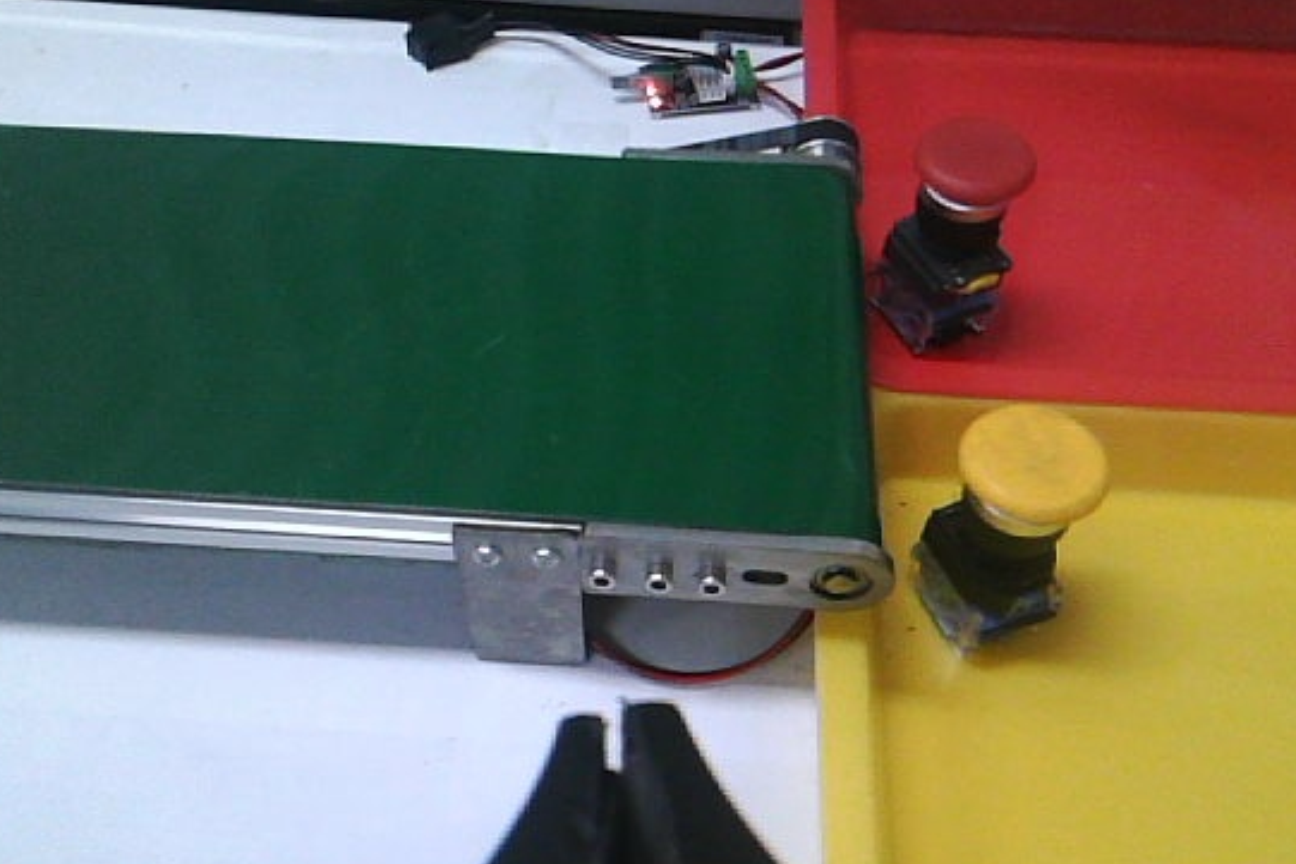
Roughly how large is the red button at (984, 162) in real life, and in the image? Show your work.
Actual size ≈ 3.7 cm
Edges: (916, 162), (1036, 162)
Apparent size = 1036 - 916 = 120 px
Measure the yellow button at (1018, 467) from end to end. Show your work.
Actual size ≈ 3.6 cm
Edges: (959, 467), (1105, 467)
Apparent size = 1105 - 959 = 146 px
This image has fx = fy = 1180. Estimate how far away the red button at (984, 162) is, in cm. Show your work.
Depth = focal length · actual size / apparent size = 1180 · 3.7 / 120 = 36.4 cm
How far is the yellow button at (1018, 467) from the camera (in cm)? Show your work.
Depth = focal length · actual size / apparent size = 1180 · 3.6 / 146 = 29.1 cm
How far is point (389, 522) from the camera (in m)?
0.308
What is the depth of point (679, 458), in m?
0.315
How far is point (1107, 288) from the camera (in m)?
0.449
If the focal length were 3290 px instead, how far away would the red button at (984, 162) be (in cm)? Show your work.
Depth = focal length · actual size / apparent size = 3290 · 3.7 / 120 = 101.4 cm
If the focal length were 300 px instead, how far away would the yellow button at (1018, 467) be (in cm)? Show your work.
Depth = focal length · actual size / apparent size = 300 · 3.6 / 146 = 7.4 cm
